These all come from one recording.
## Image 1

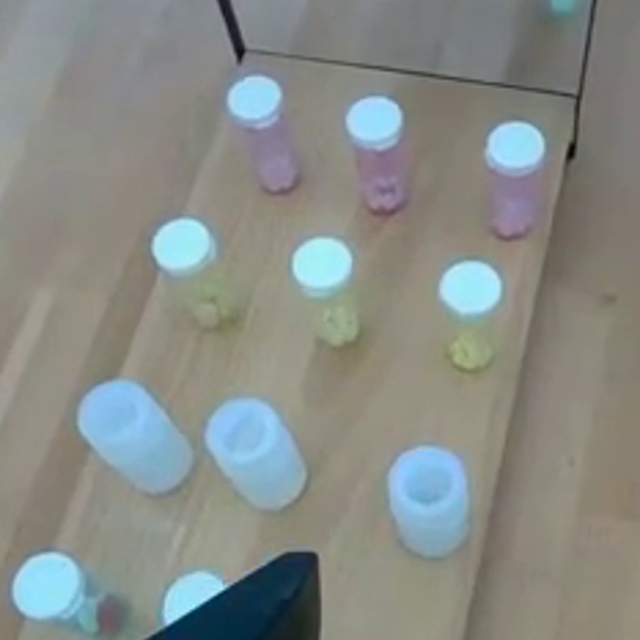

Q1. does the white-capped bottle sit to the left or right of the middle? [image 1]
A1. left

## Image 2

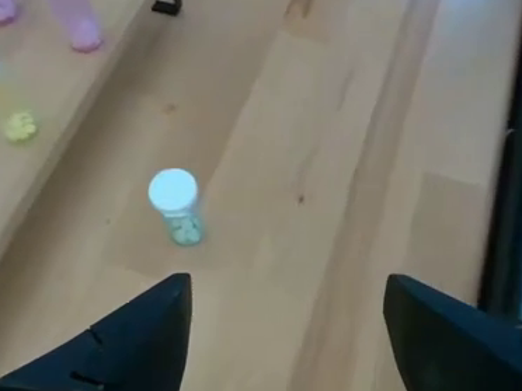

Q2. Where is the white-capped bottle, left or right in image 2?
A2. left

